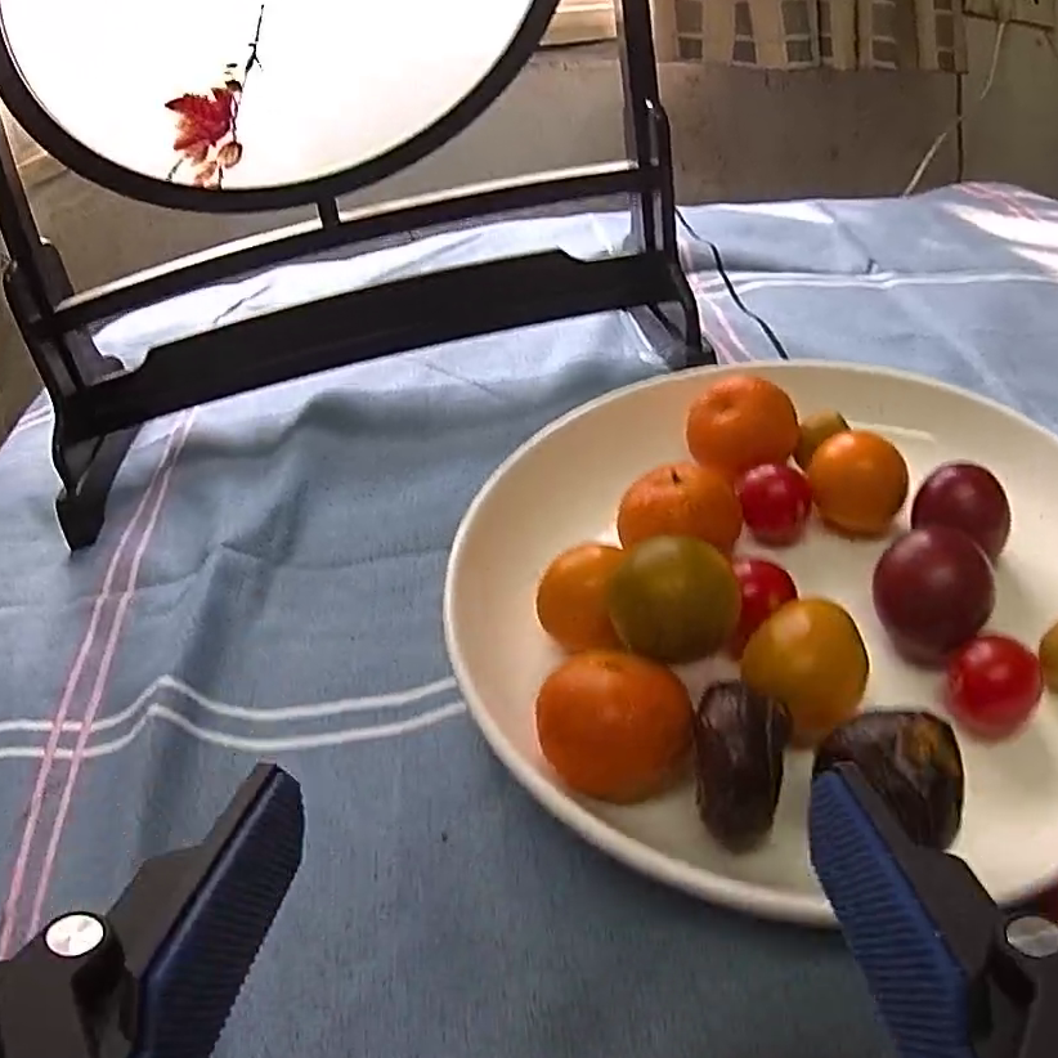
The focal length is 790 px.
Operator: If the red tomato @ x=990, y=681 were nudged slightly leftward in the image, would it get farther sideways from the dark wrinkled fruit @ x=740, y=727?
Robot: no
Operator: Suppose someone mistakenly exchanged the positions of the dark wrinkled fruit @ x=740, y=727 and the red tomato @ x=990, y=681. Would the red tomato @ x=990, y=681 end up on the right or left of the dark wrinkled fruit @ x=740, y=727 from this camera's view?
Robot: left
